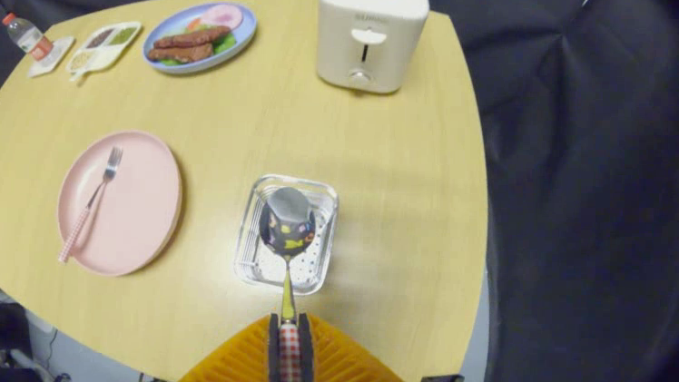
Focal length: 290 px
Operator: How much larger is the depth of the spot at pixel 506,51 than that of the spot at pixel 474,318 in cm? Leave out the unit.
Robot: 34.1
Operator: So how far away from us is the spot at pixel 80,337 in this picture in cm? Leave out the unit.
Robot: 23.8
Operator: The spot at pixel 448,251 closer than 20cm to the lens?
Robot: no
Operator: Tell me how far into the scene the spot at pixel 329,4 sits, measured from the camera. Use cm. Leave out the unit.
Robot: 25.5
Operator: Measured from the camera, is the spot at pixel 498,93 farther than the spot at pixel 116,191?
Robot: yes
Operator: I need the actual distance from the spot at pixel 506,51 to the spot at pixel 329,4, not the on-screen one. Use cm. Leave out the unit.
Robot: 68.0
